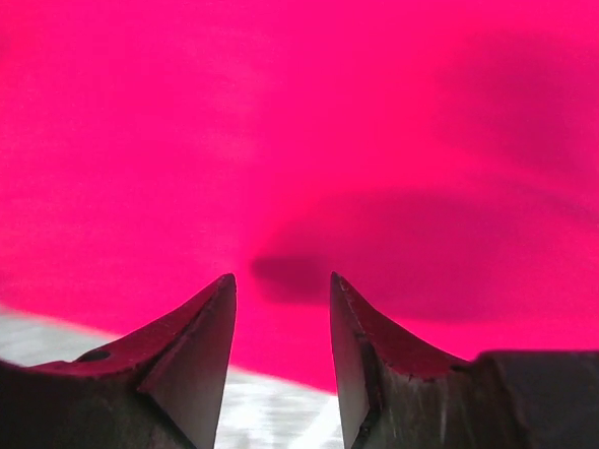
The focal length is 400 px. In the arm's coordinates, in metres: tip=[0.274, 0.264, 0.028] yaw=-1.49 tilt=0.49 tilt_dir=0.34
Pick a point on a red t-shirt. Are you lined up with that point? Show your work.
Red t-shirt: pixel (268, 127)
Going straight down, the gripper lands at: (287, 267)
Error right in the picture ≈ -0.006 m
Error up in the picture ≈ 0.056 m
Picture right, in the arm's axes = (cos(yaw), sin(yaw)) = (cos(-1.49), sin(-1.49)) = (0.081, -0.997)
Picture up, in the arm's axes = (-sin(yaw), cos(yaw)) = (0.997, 0.081)
Move = error right × picture right + error up × picture up = -0.006 × (0.081, -0.997) + 0.056 × (0.997, 0.081) = (0.055, 0.011) m
Target = tip + move = (0.274, 0.264) + (0.055, 0.011) = (0.329, 0.275) m
Length of the move = √(0.055² + 0.011²) = 0.056 m
Lined up (within 0.02 m)? 0.056 ≥ 0.02, so no
